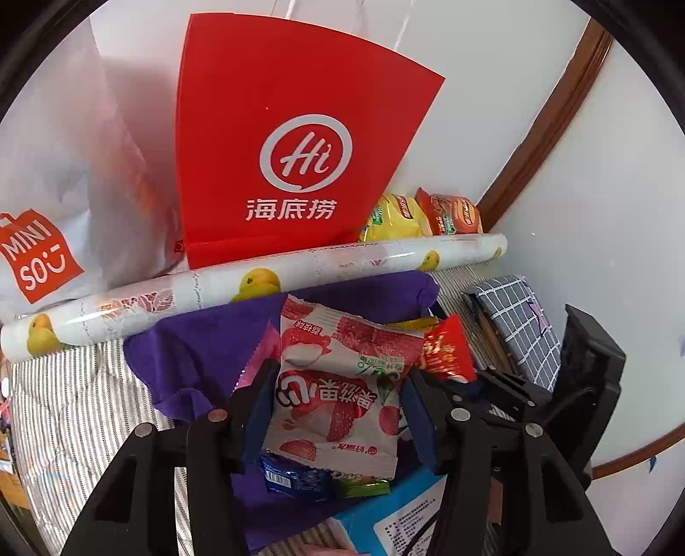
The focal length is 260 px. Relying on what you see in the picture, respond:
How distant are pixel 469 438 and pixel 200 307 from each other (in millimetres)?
230

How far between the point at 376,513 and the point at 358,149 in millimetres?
311

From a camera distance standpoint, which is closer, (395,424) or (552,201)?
(395,424)

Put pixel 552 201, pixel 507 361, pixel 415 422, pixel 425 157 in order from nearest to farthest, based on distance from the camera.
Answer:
pixel 415 422 < pixel 507 361 < pixel 425 157 < pixel 552 201

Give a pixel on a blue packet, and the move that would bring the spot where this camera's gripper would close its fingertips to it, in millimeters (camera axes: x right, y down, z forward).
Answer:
[291,475], offset (-33, 94, 27)

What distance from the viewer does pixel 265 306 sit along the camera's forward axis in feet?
0.832

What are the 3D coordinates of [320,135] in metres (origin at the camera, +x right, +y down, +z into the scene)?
(-0.015, -0.137, 0.191)

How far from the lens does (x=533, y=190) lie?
496 millimetres

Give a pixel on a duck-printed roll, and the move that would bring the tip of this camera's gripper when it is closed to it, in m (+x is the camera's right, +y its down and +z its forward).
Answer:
(266, 278), offset (-0.067, -0.053, 0.112)

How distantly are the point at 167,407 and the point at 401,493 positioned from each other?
19.7 cm

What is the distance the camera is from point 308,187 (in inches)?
9.44

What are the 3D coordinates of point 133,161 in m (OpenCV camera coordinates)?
(-0.186, -0.125, 0.161)

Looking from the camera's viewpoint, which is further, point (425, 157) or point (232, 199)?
point (425, 157)

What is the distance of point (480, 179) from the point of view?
0.533m

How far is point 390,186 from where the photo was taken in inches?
17.78

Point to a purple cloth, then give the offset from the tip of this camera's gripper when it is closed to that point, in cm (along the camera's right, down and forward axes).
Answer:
(193, 359), offset (-13.4, 2.3, 8.4)

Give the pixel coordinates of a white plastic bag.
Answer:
[56, 214]

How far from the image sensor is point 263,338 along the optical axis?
0.195 metres

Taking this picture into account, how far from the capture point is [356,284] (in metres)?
0.306

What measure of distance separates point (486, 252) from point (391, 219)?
225 mm

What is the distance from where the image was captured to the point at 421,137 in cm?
37.0

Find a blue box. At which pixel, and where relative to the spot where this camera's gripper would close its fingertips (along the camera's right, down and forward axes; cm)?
[398,518], offset (4.8, 13.6, 1.6)
